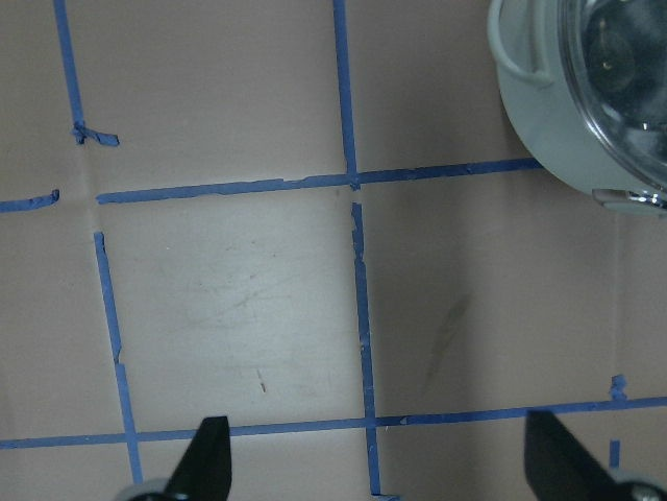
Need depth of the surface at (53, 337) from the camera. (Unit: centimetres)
Estimated at 46.9 centimeters.
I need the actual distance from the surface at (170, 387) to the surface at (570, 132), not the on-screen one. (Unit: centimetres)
About 41.6 centimeters.
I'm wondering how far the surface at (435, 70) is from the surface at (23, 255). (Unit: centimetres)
About 41.6 centimeters.
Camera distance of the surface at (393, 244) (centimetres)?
Around 44.7 centimeters.
